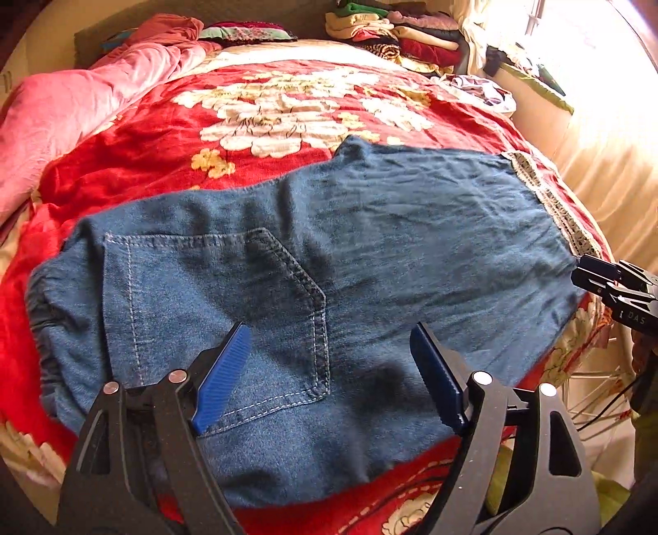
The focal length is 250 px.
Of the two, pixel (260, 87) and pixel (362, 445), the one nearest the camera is pixel (362, 445).
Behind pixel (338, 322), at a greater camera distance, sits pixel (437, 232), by 0.041 m.
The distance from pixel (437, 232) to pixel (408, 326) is 0.073 m.
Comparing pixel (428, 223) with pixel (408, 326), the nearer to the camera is pixel (408, 326).
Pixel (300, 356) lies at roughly 0.111 m from the camera.
